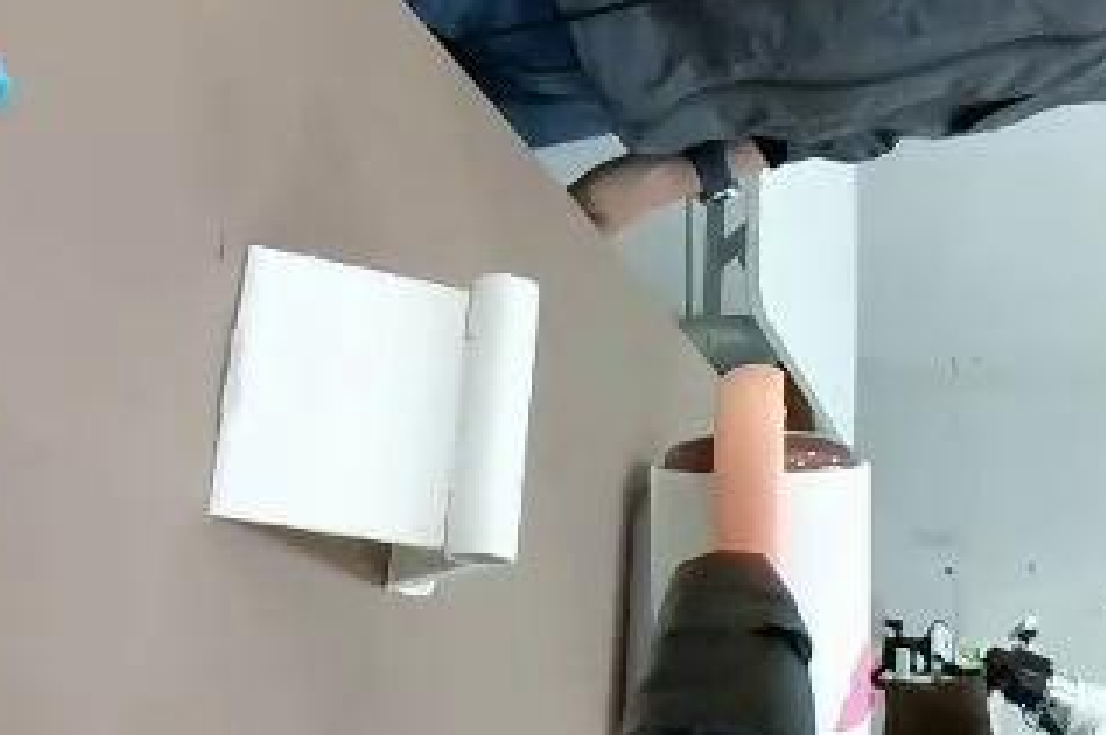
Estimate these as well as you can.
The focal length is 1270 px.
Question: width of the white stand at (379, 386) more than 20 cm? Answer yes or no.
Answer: No

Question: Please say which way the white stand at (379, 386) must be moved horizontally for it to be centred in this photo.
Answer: Right

